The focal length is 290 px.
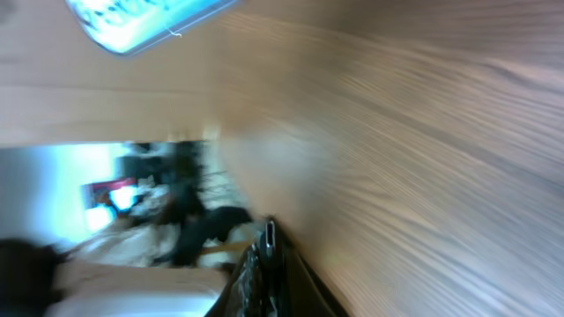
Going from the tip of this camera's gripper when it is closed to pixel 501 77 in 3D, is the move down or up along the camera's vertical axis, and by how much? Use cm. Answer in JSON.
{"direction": "up", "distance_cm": 10.0}

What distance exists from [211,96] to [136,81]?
201mm

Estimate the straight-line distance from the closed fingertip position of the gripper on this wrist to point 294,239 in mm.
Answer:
452

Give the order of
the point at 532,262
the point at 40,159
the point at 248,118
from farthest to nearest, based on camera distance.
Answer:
the point at 40,159 > the point at 248,118 > the point at 532,262

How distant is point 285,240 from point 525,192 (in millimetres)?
405

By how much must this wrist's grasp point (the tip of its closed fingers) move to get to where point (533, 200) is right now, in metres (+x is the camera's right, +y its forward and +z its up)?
(0.197, 0.125, 0.002)

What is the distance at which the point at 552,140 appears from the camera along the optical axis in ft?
0.682

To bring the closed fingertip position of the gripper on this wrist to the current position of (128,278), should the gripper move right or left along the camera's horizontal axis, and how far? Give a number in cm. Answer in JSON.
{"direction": "left", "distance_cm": 16.7}

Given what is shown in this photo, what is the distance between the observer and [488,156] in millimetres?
244

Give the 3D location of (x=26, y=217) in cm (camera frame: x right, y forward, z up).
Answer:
(-275.3, 308.7, -66.0)

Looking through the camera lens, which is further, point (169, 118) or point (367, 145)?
point (169, 118)

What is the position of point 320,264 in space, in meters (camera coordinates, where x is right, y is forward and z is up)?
(0.067, 0.468, -0.176)

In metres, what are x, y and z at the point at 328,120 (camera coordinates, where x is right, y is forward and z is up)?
(0.072, 0.423, 0.055)

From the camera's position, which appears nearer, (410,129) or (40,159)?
(410,129)

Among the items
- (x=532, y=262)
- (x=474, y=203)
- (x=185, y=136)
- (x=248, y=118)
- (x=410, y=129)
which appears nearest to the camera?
(x=532, y=262)

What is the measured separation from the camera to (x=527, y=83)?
0.218 meters

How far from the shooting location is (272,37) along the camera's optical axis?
0.543m

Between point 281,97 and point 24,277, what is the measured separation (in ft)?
1.393

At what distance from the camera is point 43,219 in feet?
10.374

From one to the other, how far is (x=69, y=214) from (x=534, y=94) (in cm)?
406.1

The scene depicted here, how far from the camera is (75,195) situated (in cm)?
326.1

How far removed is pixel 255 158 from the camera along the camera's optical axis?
650 mm

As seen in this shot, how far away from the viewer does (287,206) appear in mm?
544

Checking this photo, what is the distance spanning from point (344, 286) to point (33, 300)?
14.12 inches

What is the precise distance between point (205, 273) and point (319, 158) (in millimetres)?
234

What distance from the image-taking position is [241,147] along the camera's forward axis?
713 mm

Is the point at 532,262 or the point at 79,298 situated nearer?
the point at 532,262
